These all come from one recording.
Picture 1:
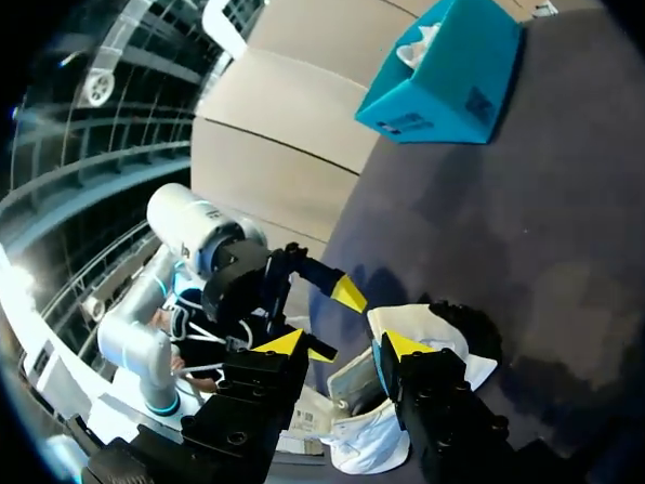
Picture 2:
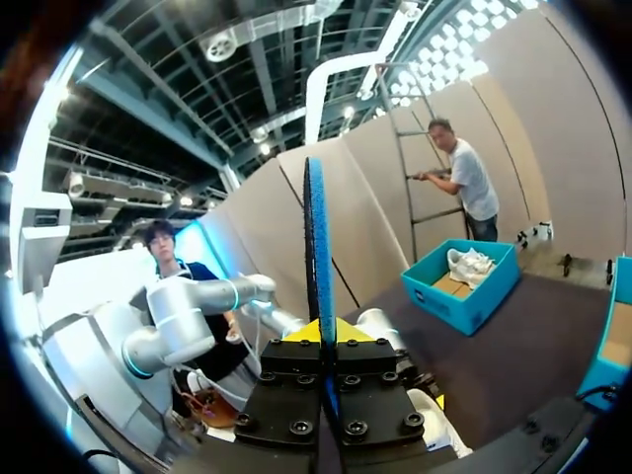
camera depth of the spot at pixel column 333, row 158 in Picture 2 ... 74.0 in
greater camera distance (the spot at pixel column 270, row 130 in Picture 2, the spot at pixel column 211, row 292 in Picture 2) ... the spot at pixel column 270, row 130 in Picture 2
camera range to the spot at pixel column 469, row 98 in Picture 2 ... 54.9 in
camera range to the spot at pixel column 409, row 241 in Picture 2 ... 81.9 in
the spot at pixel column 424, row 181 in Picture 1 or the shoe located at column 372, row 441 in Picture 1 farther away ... the spot at pixel column 424, row 181 in Picture 1
